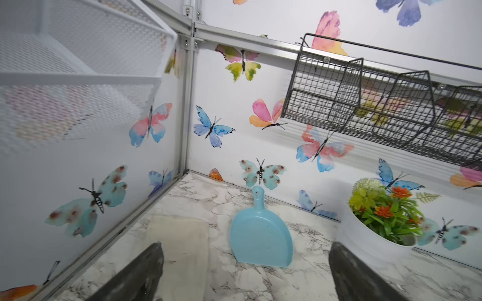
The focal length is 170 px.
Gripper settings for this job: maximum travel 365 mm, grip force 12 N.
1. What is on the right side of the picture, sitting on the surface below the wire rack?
It is a white pot holding a plant with green leaves and red and orange flowers.
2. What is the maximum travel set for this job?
The maximum travel is set to 365 mm.
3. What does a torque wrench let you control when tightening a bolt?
It lets you control how much turning force is applied to the bolt.
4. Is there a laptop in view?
No, there isn't
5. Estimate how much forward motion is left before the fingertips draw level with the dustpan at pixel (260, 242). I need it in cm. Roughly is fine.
19
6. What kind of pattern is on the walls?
Colourful butterflies
